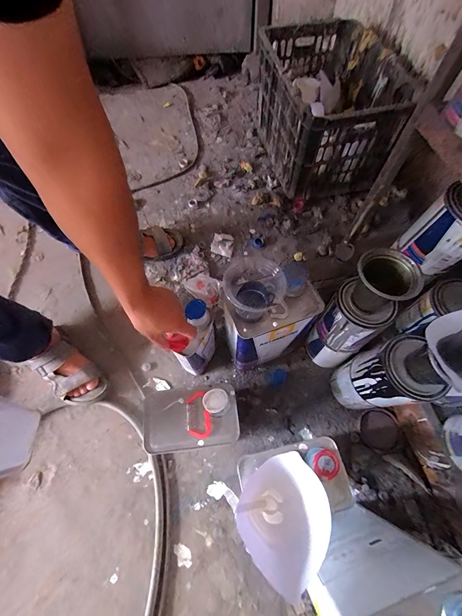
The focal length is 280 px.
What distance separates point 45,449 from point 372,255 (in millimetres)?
807

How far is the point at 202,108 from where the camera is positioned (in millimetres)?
1149

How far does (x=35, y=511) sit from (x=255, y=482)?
53.3cm

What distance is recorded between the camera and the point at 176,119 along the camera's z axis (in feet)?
3.685

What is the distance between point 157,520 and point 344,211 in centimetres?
100.4

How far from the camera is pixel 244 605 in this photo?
0.516 m

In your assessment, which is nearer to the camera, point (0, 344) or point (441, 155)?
point (441, 155)

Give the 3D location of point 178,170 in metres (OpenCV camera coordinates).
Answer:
(-0.192, -0.507, 1.015)

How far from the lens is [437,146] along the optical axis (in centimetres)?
42.1

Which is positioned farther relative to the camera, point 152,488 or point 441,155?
point 152,488

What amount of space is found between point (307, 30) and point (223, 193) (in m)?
0.572

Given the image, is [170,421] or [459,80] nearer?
[459,80]

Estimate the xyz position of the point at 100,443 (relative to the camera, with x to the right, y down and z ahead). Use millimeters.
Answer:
(-304, 315, 642)

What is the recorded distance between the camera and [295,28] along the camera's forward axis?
0.896m

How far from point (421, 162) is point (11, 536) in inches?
53.01

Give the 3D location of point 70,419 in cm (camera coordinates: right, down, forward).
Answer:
(-39.0, 27.1, 66.8)

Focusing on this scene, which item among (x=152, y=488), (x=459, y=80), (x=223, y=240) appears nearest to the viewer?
(x=459, y=80)

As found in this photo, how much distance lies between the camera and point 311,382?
0.694m

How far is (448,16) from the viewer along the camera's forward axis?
2.179ft

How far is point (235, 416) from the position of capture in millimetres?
526

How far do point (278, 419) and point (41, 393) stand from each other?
24.39 inches

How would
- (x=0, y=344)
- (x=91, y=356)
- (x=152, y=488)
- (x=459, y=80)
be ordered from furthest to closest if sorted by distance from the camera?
(x=91, y=356) → (x=152, y=488) → (x=0, y=344) → (x=459, y=80)

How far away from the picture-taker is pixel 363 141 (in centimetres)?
76.5
